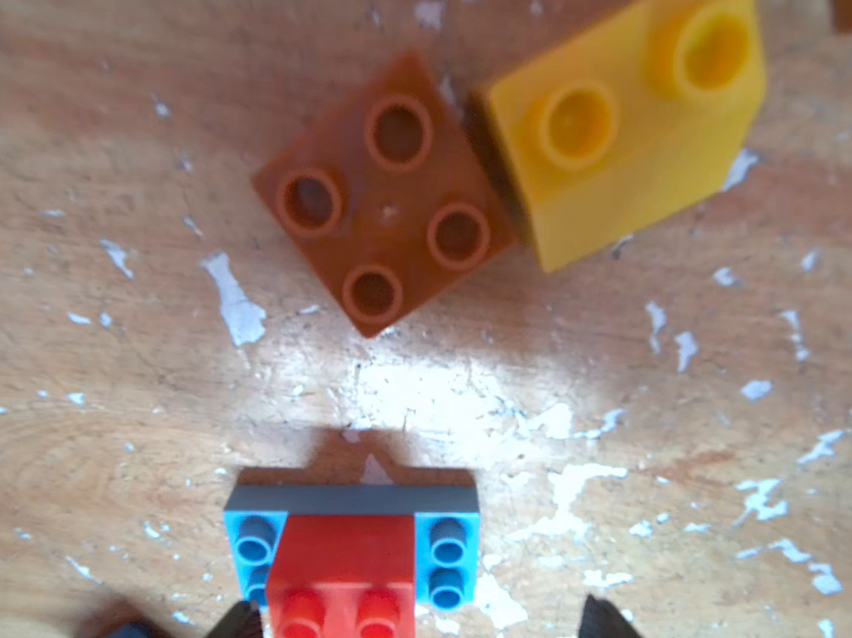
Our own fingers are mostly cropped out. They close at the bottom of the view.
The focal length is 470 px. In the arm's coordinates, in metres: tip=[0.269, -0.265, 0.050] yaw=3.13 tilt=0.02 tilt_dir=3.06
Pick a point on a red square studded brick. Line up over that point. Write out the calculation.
Red square studded brick: pixel (342, 604)
Going straight down, the gripper lands at: (413, 565)
Offset right in the picture ≈ -0.016 m
Offset up in the picture ≈ -0.005 m
Picture right, in the arm's axes = (cos(yaw), sin(yaw)) = (cos(3.13), sin(3.13)) = (-1.000, 0.012)
Picture up, in the arm's axes = (-sin(yaw), cos(yaw)) = (-0.012, -1.000)
Move = offset right × picture right + offset up × picture up = -0.016 × (-1.000, 0.012) + (-0.005) × (-0.012, -1.000) = (0.016, 0.005) m
Target = tip + move = (0.269, -0.265) + (0.016, 0.005) = (0.285, -0.260) m
Distance to move = √(0.016² + 0.005²) = 0.017 m
Already lined up (within 0.02 m)? 0.017 < 0.02, so yes
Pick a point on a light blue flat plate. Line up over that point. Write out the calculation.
Light blue flat plate: pixel (445, 560)
Going straight down, the gripper lands at: (413, 565)
Offset right in the picture ≈ 0.007 m
Offset up in the picture ≈ -0.008 m
Picture right, in the arm's axes = (cos(yaw), sin(yaw)) = (cos(3.13), sin(3.13)) = (-1.000, 0.012)
Picture up, in the arm's axes = (-sin(yaw), cos(yaw)) = (-0.012, -1.000)
Move = offset right × picture right + offset up × picture up = 0.007 × (-1.000, 0.012) + (-0.008) × (-0.012, -1.000) = (-0.007, 0.008) m
Target = tip + move = (0.269, -0.265) + (-0.007, 0.008) = (0.262, -0.257) m
Distance to move = √((-0.007)² + 0.008²) = 0.011 m
Already lined up (within 0.02 m)? 0.011 < 0.02, so yes
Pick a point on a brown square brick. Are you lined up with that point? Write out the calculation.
Brown square brick: pixel (383, 201)
Going straight down, the gripper lands at: (413, 565)
Offset right in the picture ≈ -0.005 m
Offset up in the picture ≈ 0.074 m
Picture right, in the arm's axes = (cos(yaw), sin(yaw)) = (cos(3.13), sin(3.13)) = (-1.000, 0.012)
Picture up, in the arm's axes = (-sin(yaw), cos(yaw)) = (-0.012, -1.000)
Move = offset right × picture right + offset up × picture up = -0.005 × (-1.000, 0.012) + 0.074 × (-0.012, -1.000) = (0.004, -0.074) m
Target = tip + move = (0.269, -0.265) + (0.004, -0.074) = (0.273, -0.339) m
Distance to move = √(0.004² + (-0.074)²) = 0.074 m
Lined up (within 0.02 m)? 0.074 ≥ 0.02, so no
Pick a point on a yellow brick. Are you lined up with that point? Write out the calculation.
Yellow brick: pixel (632, 135)
Going straight down, the gripper lands at: (413, 565)
Offset right in the picture ≈ 0.028 m
Offset up in the picture ≈ 0.083 m
Picture right, in the arm's axes = (cos(yaw), sin(yaw)) = (cos(3.13), sin(3.13)) = (-1.000, 0.012)
Picture up, in the arm's axes = (-sin(yaw), cos(yaw)) = (-0.012, -1.000)
Move = offset right × picture right + offset up × picture up = 0.028 × (-1.000, 0.012) + 0.083 × (-0.012, -1.000) = (-0.029, -0.083) m
Target = tip + move = (0.269, -0.265) + (-0.029, -0.083) = (0.240, -0.348) m
Distance to move = √((-0.029)² + (-0.083)²) = 0.088 m
Lined up (within 0.02 m)? 0.088 ≥ 0.02, so no
